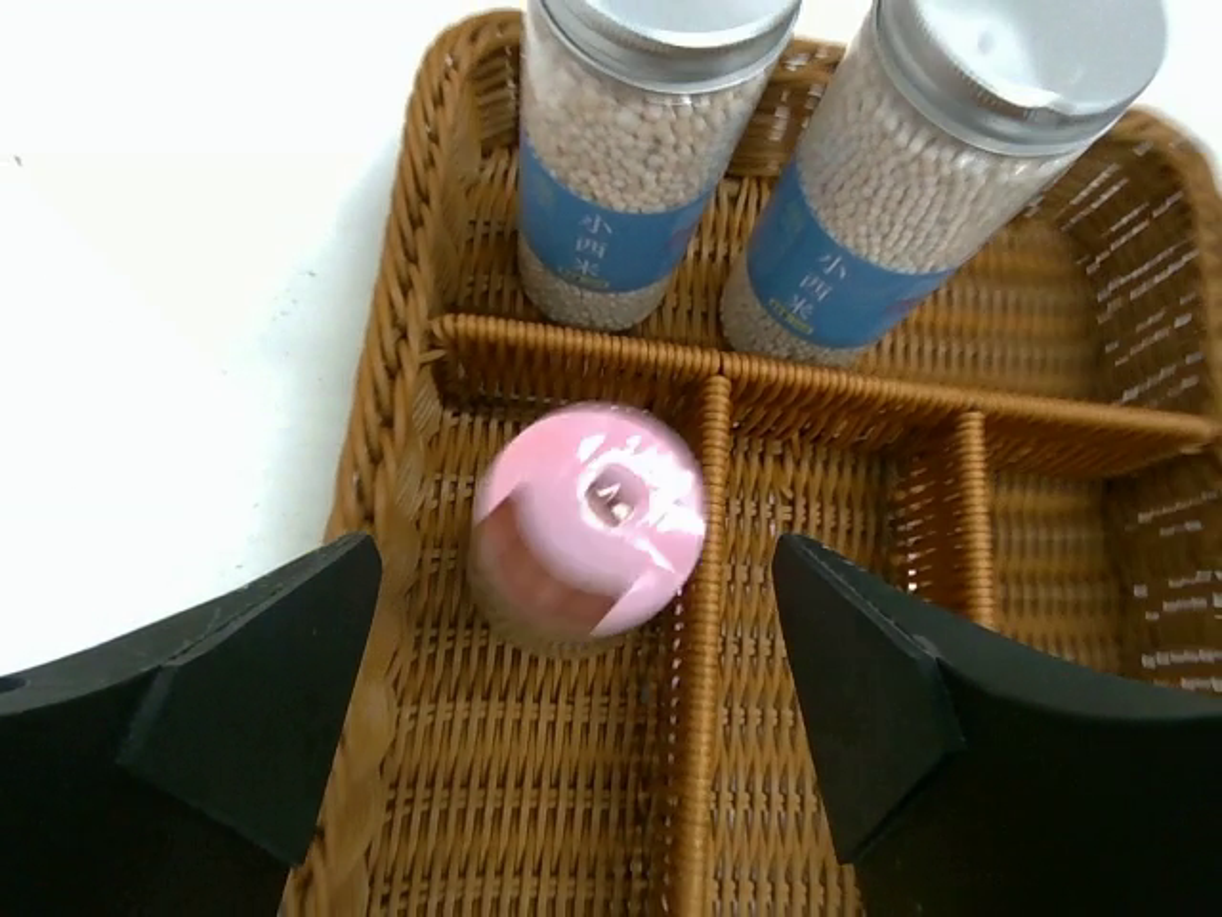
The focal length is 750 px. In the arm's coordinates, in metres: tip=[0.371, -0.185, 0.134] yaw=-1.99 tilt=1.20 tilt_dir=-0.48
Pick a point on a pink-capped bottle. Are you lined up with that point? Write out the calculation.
Pink-capped bottle: at (587, 520)
Where the gripper would land, going straight down: (571, 555)
Gap right in the image ≈ 0.003 m
Gap up in the image ≈ 0.008 m
Image right, in the arm's axes = (cos(yaw), sin(yaw)) = (cos(-1.99), sin(-1.99)) = (-0.407, -0.913)
Image up, in the arm's axes = (-sin(yaw), cos(yaw)) = (0.913, -0.407)
Move = gap right × image right + gap up × image up = 0.003 × (-0.407, -0.913) + 0.008 × (0.913, -0.407) = (0.006, -0.006) m
Target = tip + move = (0.371, -0.185) + (0.006, -0.006) = (0.377, -0.191) m
Distance to move = √(0.006² + (-0.006)²) = 0.008 m
Lined up (within 0.02 m)? 0.008 < 0.02, so yes
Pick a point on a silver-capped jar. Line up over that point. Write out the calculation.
Silver-capped jar: at (961, 104)
Where the gripper would land, going straight down: (571, 555)
Gap right in the image ≈ 0.073 m
Gap up in the image ≈ 0.086 m
Image right, in the arm's axes = (cos(yaw), sin(yaw)) = (cos(-1.99), sin(-1.99)) = (-0.407, -0.913)
Image up, in the arm's axes = (-sin(yaw), cos(yaw)) = (0.913, -0.407)
Move = gap right × image right + gap up × image up = 0.073 × (-0.407, -0.913) + 0.086 × (0.913, -0.407) = (0.049, -0.102) m
Target = tip + move = (0.371, -0.185) + (0.049, -0.102) = (0.420, -0.287) m
Distance to move = √(0.049² + (-0.102)²) = 0.113 m
Lined up before the move (within 0.02 m)? 0.113 ≥ 0.02, so no
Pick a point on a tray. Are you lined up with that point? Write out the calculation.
Tray: at (1012, 459)
Where the gripper would land, going straight down: (571, 555)
Gap right in the image ≈ 0.174 m
Gap up in the image ≈ 0.058 m
Image right, in the arm's axes = (cos(yaw), sin(yaw)) = (cos(-1.99), sin(-1.99)) = (-0.407, -0.913)
Image up, in the arm's axes = (-sin(yaw), cos(yaw)) = (0.913, -0.407)
Move = gap right × image right + gap up × image up = 0.174 × (-0.407, -0.913) + 0.058 × (0.913, -0.407) = (-0.018, -0.182) m
Target = tip + move = (0.371, -0.185) + (-0.018, -0.182) = (0.353, -0.367) m
Distance to move = √((-0.018)² + (-0.182)²) = 0.183 m
Lined up (within 0.02 m)? 0.183 ≥ 0.02, so no
